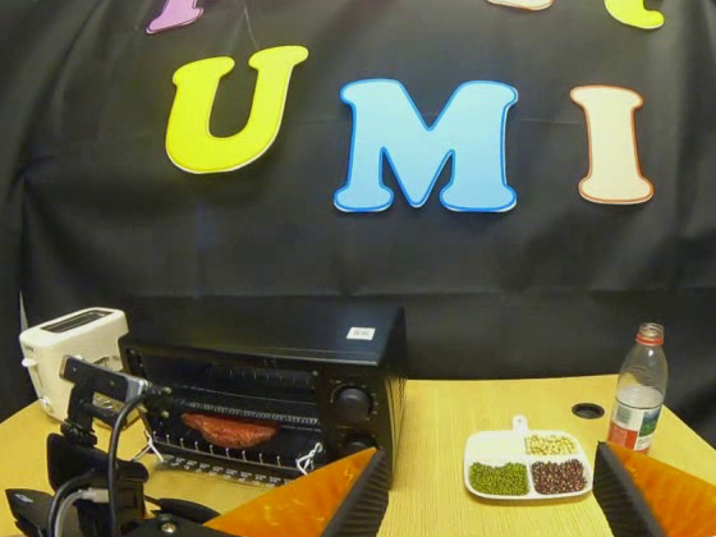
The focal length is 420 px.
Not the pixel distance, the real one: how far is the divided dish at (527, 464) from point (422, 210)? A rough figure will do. 19 inches
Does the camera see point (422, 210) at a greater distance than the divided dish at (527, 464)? yep
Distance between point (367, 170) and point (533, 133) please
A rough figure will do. 12 inches
